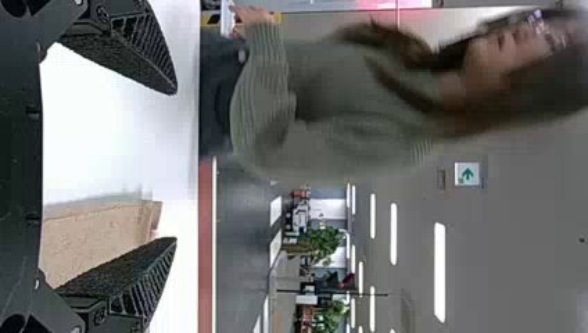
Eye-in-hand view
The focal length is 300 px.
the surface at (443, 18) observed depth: 2057 mm
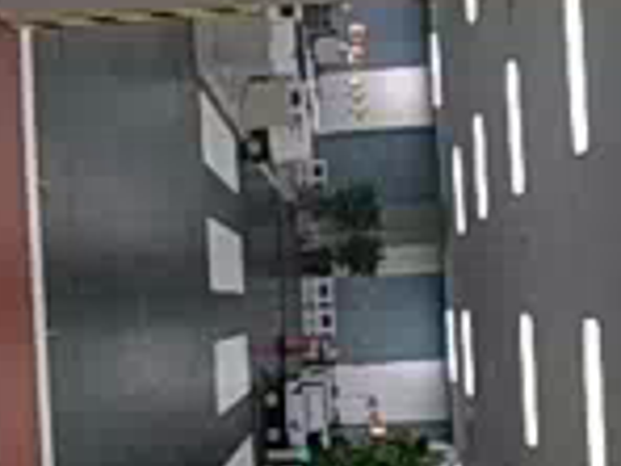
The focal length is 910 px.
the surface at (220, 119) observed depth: 7631 mm
